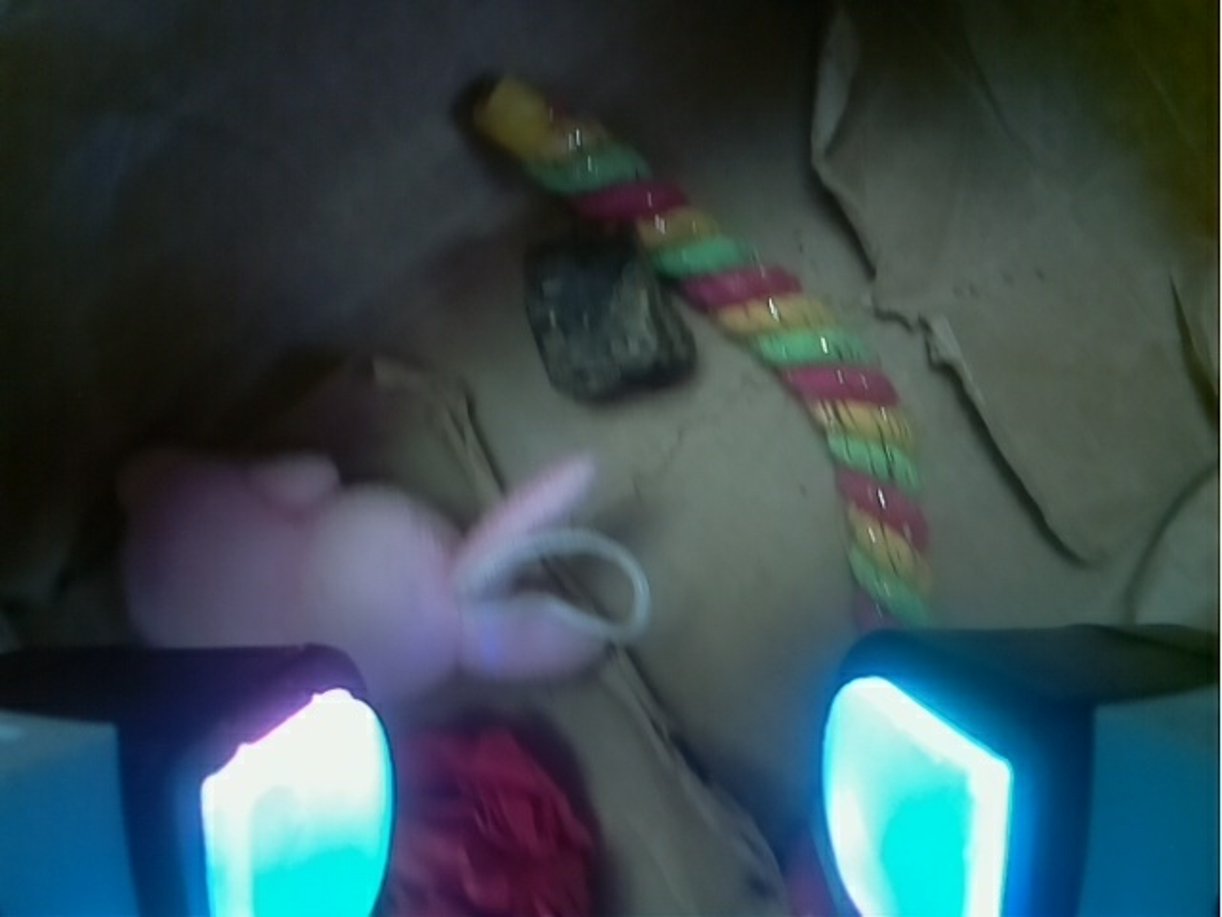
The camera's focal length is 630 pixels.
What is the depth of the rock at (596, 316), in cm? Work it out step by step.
True size ~ 2.9 cm
Edge pixels: (533, 338), (665, 294)
Apparent size = sqrt((665 - 533)**2 + (338 - 294)**2) = 139 px
Distance from the camera = focal length * true size / apparent size = 630 * 2.9 / 139 = 13.1 cm
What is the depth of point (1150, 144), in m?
0.140
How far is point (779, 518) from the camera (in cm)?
15.2
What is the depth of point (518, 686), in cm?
14.5
